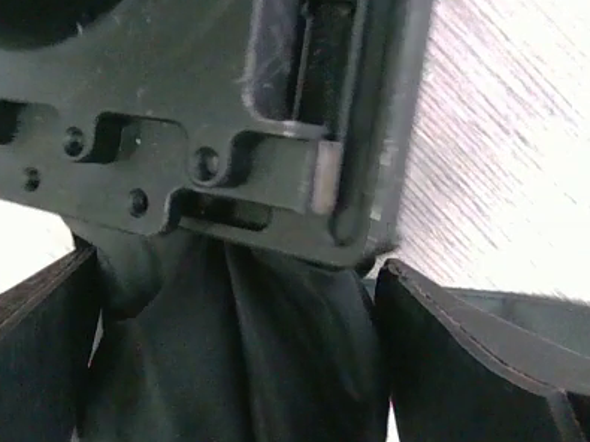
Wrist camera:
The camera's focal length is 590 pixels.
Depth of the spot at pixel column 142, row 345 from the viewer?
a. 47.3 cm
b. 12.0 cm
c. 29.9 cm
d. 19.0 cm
b.
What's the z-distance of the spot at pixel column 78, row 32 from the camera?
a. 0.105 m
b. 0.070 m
b.
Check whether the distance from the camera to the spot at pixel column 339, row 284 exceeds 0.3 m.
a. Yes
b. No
b.
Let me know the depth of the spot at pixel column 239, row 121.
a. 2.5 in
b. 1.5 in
a.
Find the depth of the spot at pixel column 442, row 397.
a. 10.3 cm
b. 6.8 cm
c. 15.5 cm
a.
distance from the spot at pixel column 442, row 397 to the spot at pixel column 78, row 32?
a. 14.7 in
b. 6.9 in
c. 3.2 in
c.
